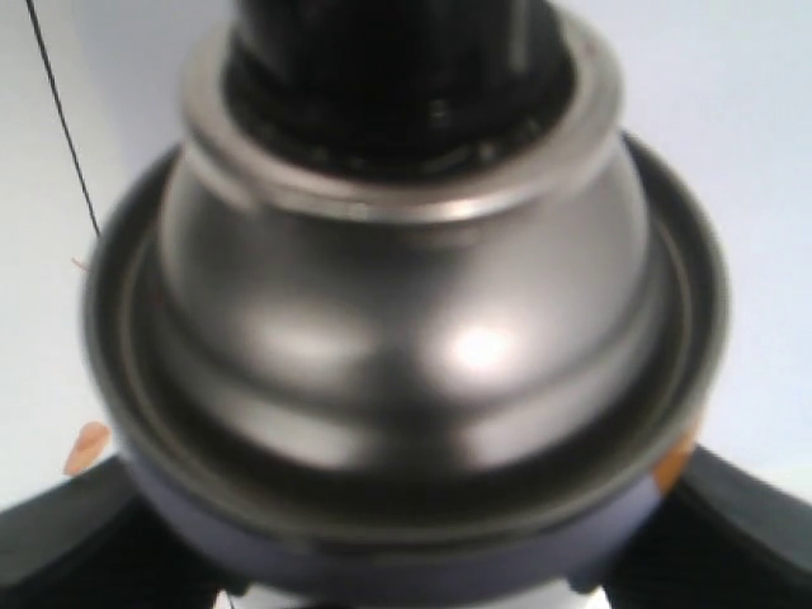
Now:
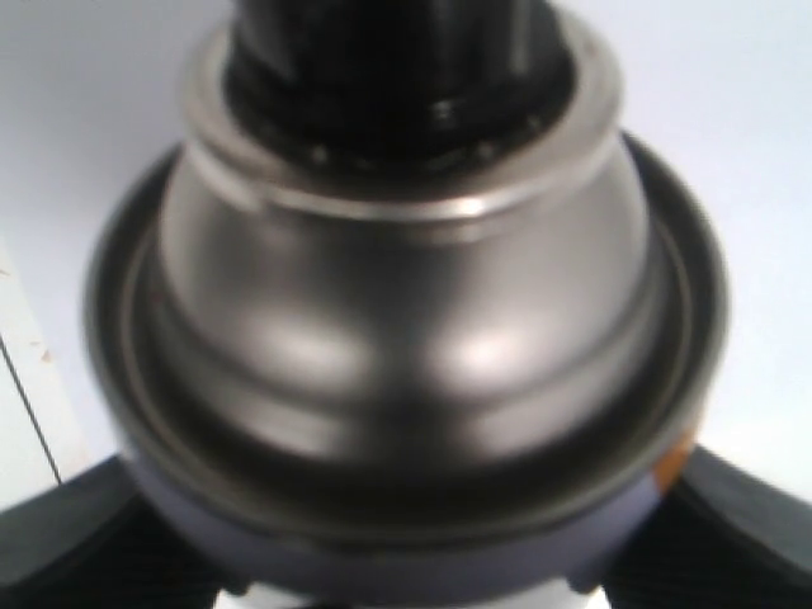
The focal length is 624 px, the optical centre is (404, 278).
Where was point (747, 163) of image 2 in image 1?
[765, 228]
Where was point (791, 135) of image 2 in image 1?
[802, 204]
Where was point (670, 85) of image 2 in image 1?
[688, 167]
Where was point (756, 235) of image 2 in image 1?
[781, 291]
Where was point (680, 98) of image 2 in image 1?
[698, 177]
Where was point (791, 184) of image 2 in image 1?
[807, 246]
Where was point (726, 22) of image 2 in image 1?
[732, 115]
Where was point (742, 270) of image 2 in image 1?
[771, 322]
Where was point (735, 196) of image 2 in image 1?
[756, 257]
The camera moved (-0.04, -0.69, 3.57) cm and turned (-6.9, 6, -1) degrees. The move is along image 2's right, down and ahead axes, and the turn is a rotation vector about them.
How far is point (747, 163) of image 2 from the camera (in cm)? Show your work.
Same point in image 1: (765, 228)
Lens distortion: small
Corrected for the turn = (765, 228) rotated by (6.9, -6, 1) degrees = (689, 161)
Parallax in x = 689 − 747 = -58 px
Pixels from centre = 689 − 404 = 285 px
Depth = (focal length × move right − pixels from centre × move ahead) / parallax = (624 × (-0.04) − 285 × 3.57) / (-58) = (-24.96 − 1017.45) / (-58) = -1042.41 / (-58) = 18.0 cm
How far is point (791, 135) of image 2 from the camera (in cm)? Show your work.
Same point in image 1: (802, 204)
Lens distortion: small
Corrected for the turn = (802, 204) rotated by (6.9, -6, 1) degrees = (724, 139)
Parallax in x = 724 − 791 = -67 px
Pixels from centre = 724 − 404 = 320 px
Depth = (focal length × move right − pixels from centre × move ahead) / parallax = (624 × (-0.04) − 320 × 3.57) / (-67) = (-24.96 − 1142.4) / (-67) = -1167.36 / (-67) = 17.4 cm
